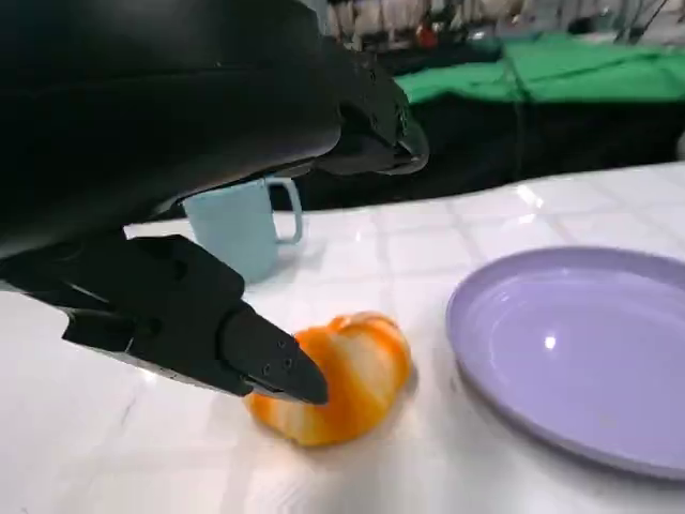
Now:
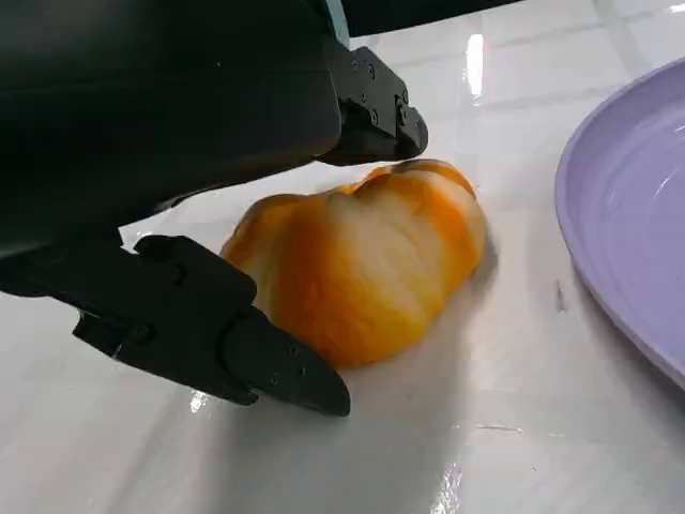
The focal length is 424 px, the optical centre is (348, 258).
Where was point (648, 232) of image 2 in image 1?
[492, 349]
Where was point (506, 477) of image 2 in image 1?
[441, 478]
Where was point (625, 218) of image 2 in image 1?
[481, 342]
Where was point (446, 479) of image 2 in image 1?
[411, 485]
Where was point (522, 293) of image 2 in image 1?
[434, 385]
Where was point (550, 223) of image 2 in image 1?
[443, 346]
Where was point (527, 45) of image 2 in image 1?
[413, 234]
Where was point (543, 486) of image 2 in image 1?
[460, 479]
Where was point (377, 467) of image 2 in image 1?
[370, 487]
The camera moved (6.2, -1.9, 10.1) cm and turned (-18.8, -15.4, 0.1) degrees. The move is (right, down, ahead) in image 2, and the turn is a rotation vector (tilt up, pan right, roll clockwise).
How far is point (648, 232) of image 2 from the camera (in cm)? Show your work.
Match in image 1: (492, 349)
Lens distortion: small
Corrected for the turn = (492, 349) rotated by (18.8, 15.4, -0.1) degrees = (632, 210)
Disparity in y = 210 − 232 = -22 px
Pixels from centre = 210 − 258 = -48 px
Depth = (focal length × move down − pixels from centre × move ahead) / disparity = (424 × (-1.9) − (-48) × 10.1) / (-22) = (-805.6 − (-484.8)) / (-22) = -320.8 / (-22) = 14.6 cm
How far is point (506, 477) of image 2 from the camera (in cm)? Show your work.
Match in image 1: (441, 478)
Lens distortion: small
Corrected for the turn = (441, 478) rotated by (18.8, 15.4, -0.1) degrees = (554, 334)
Disparity in y = 334 − 477 = -143 px
Pixels from centre = 334 − 258 = 76 px
Depth = (focal length × move down − pixels from centre × move ahead) / disparity = (424 × (-1.9) − 76 × 10.1) / (-143) = (-805.6 − 767.6) / (-143) = -1573.2 / (-143) = 11.0 cm
